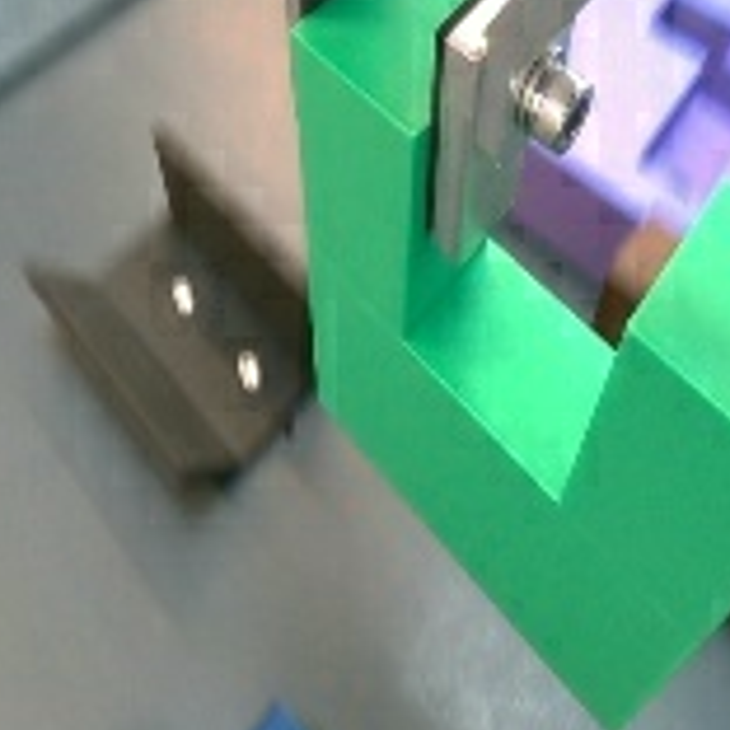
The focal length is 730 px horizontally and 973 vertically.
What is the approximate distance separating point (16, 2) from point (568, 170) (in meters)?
0.356

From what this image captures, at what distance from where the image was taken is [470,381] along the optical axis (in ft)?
0.503

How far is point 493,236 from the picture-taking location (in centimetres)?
39.2

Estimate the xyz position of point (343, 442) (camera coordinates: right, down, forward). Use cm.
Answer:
(-1.0, 2.7, 34.6)

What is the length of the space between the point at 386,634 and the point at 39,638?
145 millimetres

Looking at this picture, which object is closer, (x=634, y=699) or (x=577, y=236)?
(x=634, y=699)

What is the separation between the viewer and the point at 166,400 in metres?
0.332

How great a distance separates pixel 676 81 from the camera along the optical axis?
1.210 ft

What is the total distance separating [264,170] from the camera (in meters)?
0.421

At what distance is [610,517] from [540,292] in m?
0.045

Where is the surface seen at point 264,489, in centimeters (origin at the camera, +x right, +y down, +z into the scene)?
(-4.6, 4.2, 33.6)

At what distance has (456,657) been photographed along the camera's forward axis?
304 millimetres

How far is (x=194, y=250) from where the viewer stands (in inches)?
15.28

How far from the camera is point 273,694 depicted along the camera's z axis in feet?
0.979

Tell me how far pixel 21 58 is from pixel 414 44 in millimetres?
421

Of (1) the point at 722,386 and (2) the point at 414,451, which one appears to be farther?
(2) the point at 414,451

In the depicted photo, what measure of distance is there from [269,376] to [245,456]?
3.4 centimetres

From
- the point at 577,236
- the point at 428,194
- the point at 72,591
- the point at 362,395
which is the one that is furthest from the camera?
the point at 577,236

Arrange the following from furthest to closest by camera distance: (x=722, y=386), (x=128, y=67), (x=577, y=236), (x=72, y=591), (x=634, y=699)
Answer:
(x=128, y=67)
(x=577, y=236)
(x=72, y=591)
(x=634, y=699)
(x=722, y=386)

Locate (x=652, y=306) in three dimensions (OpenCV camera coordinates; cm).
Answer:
(4.1, -0.6, 10.3)

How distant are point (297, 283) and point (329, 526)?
3.24 inches

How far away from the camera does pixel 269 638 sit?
0.308 m
